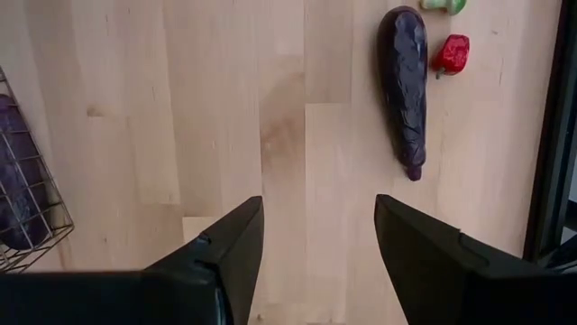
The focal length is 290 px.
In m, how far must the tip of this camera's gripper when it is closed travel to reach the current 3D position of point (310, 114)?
0.205

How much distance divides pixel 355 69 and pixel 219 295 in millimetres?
272

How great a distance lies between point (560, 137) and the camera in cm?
27.8

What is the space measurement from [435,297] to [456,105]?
27.9cm

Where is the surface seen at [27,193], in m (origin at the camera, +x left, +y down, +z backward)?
(0.276, 0.033, -0.307)

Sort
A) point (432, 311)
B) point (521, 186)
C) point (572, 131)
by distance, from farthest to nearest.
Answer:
point (521, 186)
point (572, 131)
point (432, 311)

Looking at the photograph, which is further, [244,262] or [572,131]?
[572,131]

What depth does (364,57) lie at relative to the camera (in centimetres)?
28.9

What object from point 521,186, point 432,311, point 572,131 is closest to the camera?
point 432,311

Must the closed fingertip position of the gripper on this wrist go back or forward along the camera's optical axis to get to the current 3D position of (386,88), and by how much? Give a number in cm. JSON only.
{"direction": "forward", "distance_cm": 15.8}

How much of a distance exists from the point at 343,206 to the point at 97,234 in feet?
0.945

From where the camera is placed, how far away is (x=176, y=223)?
13.12 inches

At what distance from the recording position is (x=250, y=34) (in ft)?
0.951

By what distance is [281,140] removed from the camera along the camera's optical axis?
309 millimetres

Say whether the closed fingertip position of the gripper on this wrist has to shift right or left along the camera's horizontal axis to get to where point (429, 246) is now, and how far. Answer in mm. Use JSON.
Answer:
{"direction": "right", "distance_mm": 23}

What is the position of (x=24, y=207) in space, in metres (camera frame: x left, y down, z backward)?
(0.278, 0.047, -0.306)

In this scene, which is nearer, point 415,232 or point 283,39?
point 415,232

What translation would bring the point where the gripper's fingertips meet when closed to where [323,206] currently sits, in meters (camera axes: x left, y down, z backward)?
(-0.029, 0.029, -0.212)

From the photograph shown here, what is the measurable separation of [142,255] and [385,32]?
35.2cm

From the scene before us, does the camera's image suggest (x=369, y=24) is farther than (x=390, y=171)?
No

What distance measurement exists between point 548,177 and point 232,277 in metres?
0.355

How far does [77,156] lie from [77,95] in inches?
2.66

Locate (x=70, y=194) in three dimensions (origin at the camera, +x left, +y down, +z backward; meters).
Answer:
(0.248, 0.037, -0.333)

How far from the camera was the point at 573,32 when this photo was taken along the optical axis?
0.863 ft

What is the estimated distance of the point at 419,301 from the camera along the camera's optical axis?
0.246 feet

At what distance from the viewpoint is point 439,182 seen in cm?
30.9

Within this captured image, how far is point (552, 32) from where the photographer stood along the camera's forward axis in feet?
0.904
